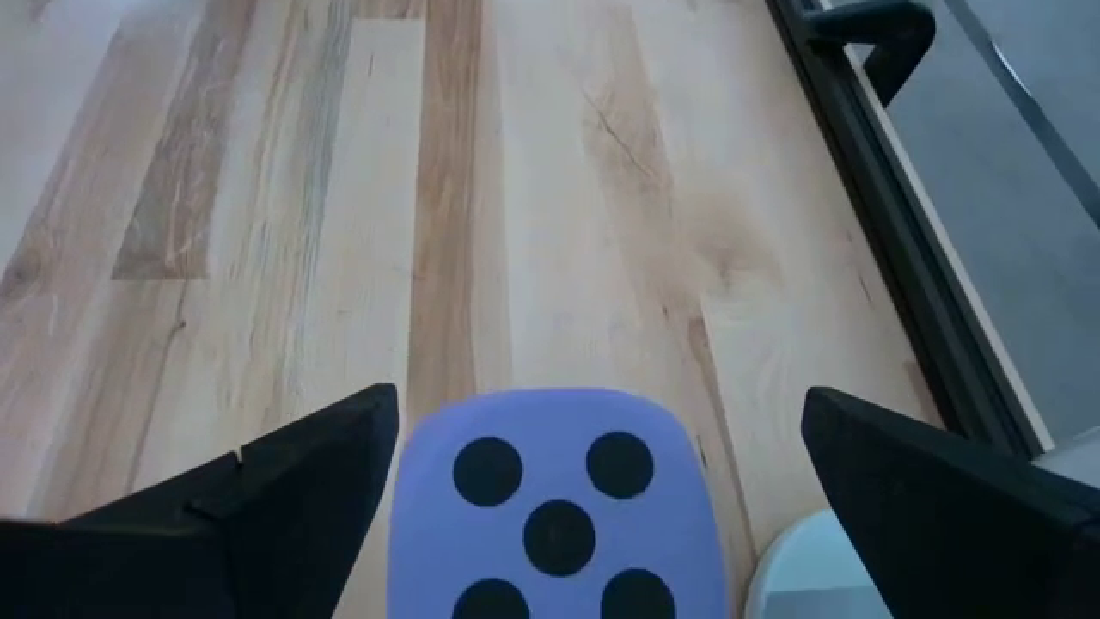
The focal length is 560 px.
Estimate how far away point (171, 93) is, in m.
0.300
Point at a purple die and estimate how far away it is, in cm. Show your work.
Location: (552, 525)
Opposite edges: (394, 503), (708, 503)
Span in pixels = 708 - 394 = 314 px
Physical span: about 7.7 cm
Depth = focal length * physical span / span in pixels = 560 * 7.7 / 314 = 13.7 cm
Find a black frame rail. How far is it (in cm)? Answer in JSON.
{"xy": [815, 57], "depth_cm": 32.9}
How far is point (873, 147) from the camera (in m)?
0.295
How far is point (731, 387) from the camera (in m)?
0.240
